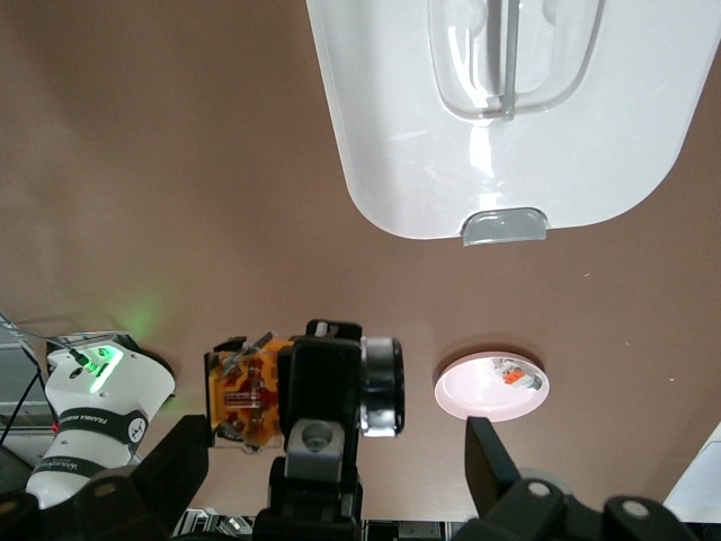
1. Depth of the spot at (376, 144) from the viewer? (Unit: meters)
0.312
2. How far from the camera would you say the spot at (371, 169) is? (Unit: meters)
0.325
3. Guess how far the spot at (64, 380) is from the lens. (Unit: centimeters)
72.0
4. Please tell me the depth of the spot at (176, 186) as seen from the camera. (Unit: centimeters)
52.8
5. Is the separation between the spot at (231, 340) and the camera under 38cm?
yes
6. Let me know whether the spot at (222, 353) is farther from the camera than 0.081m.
yes
